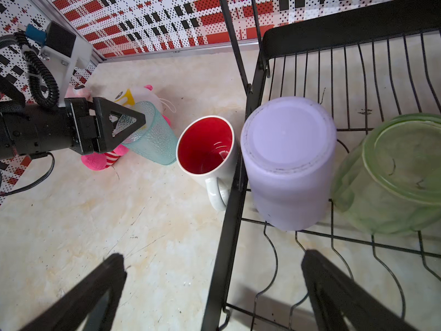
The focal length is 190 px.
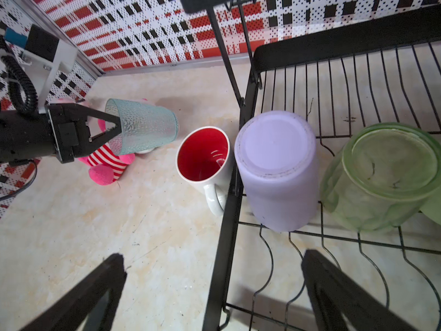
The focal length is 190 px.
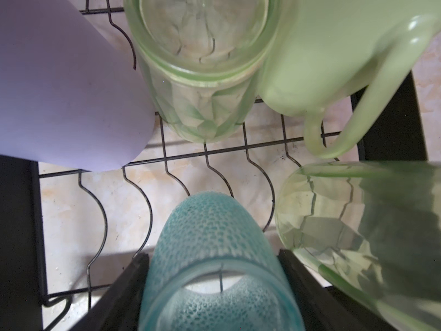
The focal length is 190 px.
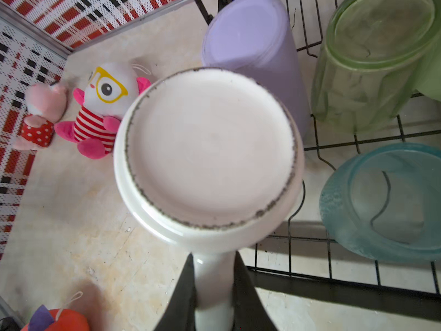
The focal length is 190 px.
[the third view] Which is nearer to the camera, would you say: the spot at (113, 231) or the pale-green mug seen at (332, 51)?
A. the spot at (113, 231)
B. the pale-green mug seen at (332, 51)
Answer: B
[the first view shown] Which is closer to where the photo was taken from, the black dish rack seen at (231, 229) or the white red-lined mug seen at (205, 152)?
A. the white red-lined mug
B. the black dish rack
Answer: B
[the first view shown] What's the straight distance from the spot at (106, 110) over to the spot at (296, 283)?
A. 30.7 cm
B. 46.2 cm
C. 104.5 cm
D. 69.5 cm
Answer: A
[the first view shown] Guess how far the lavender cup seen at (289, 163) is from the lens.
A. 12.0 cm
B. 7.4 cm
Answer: A
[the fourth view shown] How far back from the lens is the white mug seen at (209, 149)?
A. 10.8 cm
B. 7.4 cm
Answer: B
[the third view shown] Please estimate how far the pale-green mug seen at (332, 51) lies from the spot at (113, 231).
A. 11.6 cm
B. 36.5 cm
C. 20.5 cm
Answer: C
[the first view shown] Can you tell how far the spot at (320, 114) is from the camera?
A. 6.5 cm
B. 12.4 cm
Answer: B
